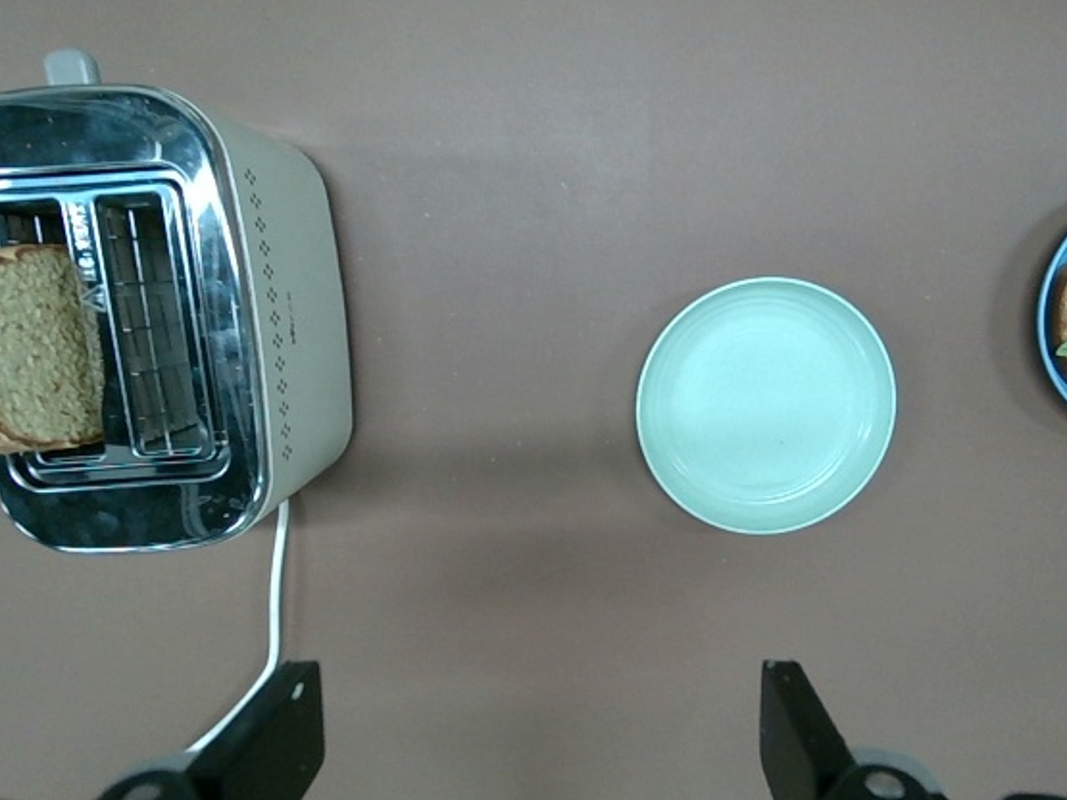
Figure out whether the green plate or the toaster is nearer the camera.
The toaster
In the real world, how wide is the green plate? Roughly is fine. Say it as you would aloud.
Twenty centimetres
